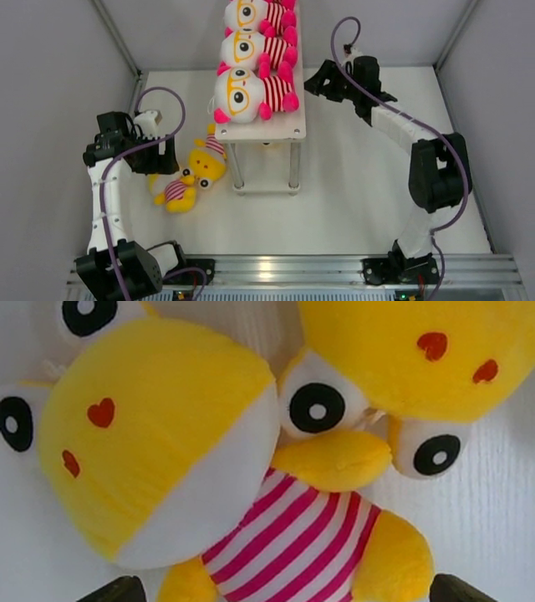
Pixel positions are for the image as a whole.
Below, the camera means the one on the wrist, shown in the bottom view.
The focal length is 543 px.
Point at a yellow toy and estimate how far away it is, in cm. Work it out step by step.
Pixel: (248, 513)
Endpoints: (54, 384), (363, 601)
Size in the image = √((363 - 54)² + (601 - 384)²) = 378 px
True size ≈ 15.8 cm
Distance = focal length × true size / size in the image = 543 × 15.8 / 378 = 22.7 cm
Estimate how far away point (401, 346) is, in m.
0.202
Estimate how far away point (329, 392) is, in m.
0.225
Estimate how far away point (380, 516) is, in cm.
24.7
